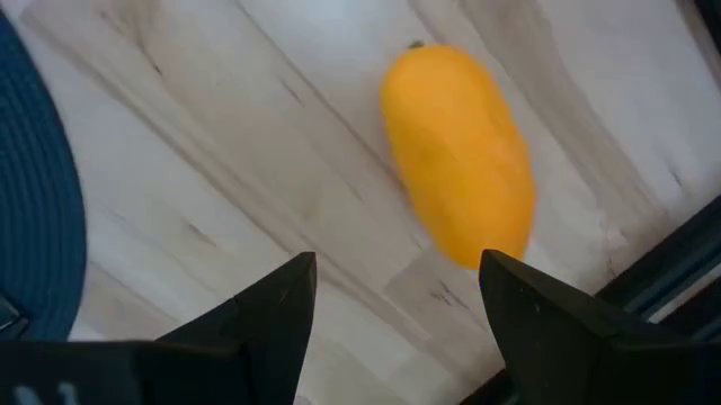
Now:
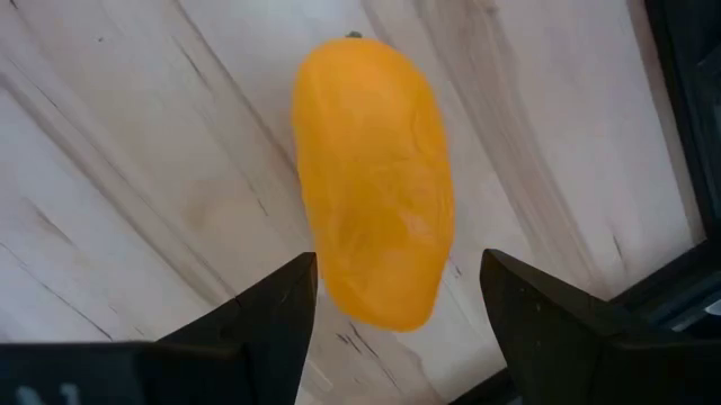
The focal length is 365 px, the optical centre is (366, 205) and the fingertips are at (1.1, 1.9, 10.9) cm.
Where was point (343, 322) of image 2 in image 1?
[435, 281]
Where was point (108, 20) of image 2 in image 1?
[222, 67]
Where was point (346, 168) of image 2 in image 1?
[436, 158]
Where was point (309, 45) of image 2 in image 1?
[379, 57]
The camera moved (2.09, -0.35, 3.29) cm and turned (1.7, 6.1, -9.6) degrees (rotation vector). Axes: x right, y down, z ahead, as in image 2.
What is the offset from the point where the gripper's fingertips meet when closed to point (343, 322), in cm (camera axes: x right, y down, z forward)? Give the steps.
Same point in image 1: (435, 281)
Lens distortion: small
With the camera's turn undone = (435, 281) rotated by (-1.7, -6.1, 9.6) degrees = (382, 298)
Disparity in x = 382 - 343 = 39 px
Pixels from centre = 382 - 366 = 16 px
Depth = (focal length * move right - pixels from centre * move ahead) / disparity = (365 * 2.09 - 16 * 3.29) / 39 = (762.85 - 52.64) / 39 = 710.21 / 39 = 18.2 cm
Right of the camera = (x - centre x) * depth / focal length = (343 - 366) * 18.2 / 365 = -1.1 cm
Down from the camera = (y - centre y) * depth / focal length = (322 - 205) * 18.2 / 365 = 5.8 cm
Offset = (right, down, depth) - fingertips = (-1.1, 5.8, 18.2) - (1.1, 1.9, 10.9) = (-2.2, 3.9, 7.3) cm
Would closing now pinch that exact spot? no
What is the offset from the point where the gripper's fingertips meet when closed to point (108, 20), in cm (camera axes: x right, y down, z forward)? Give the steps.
Same point in image 1: (222, 67)
Lens distortion: small
With the camera's turn undone = (222, 67) rotated by (-1.7, -6.1, 9.6) degrees = (203, 47)
Disparity in x = 203 - 108 = 95 px
Pixels from centre = 203 - 366 = -163 px
Depth = (focal length * move right - pixels from centre * move ahead) / disparity = (365 * 2.09 - (-163) * 3.29) / 95 = (762.85 - (-536.27)) / 95 = 1299.12 / 95 = 13.7 cm
Right of the camera = (x - centre x) * depth / focal length = (108 - 366) * 13.7 / 365 = -9.7 cm
Down from the camera = (y - centre y) * depth / focal length = (20 - 205) * 13.7 / 365 = -6.9 cm
Offset = (right, down, depth) - fingertips = (-9.7, -6.9, 13.7) - (1.1, 1.9, 10.9) = (-10.8, -8.8, 2.8) cm
Would closing now pinch that exact spot? no
